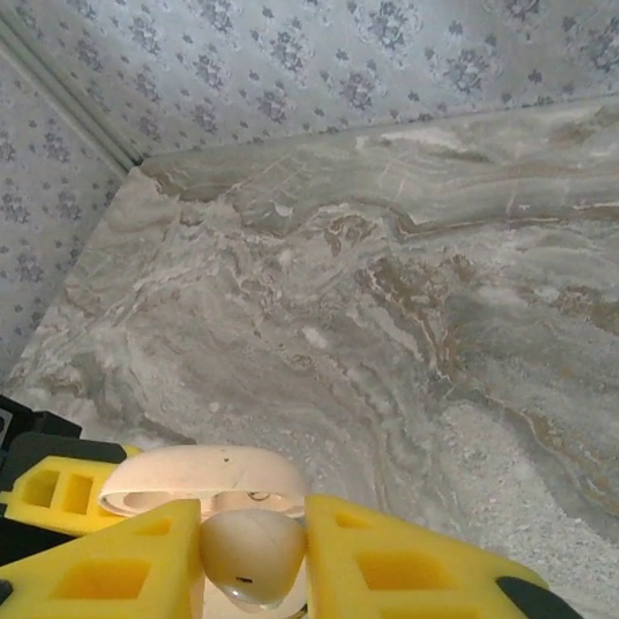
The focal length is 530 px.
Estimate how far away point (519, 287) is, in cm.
40.0
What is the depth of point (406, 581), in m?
0.072
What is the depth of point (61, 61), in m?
0.716
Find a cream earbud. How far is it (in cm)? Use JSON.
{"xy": [254, 549], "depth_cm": 8.4}
